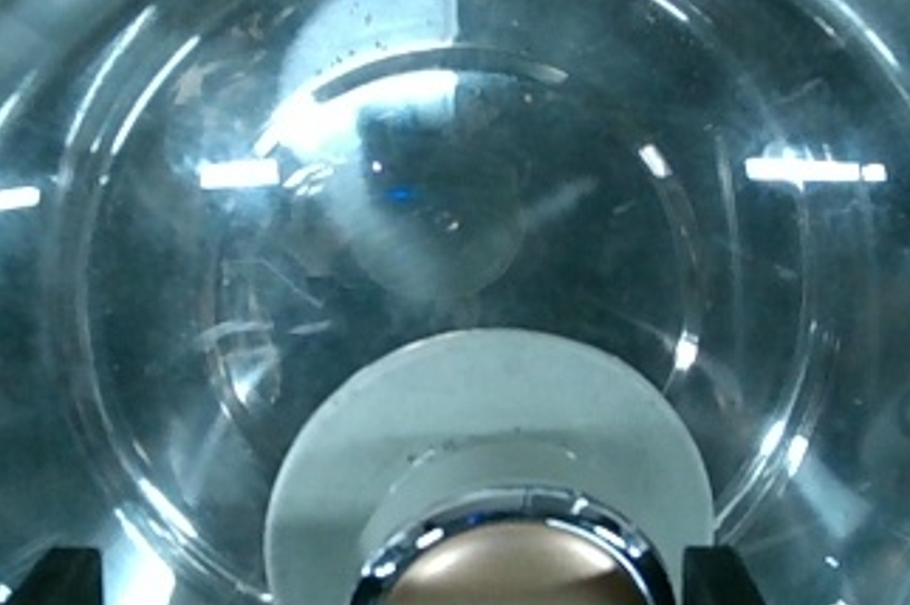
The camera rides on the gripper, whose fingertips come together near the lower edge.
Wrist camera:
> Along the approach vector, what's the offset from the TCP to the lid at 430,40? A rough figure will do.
0.04 meters
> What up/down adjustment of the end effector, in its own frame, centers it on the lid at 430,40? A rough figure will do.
up by 0.08 meters
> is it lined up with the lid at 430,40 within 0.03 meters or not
no
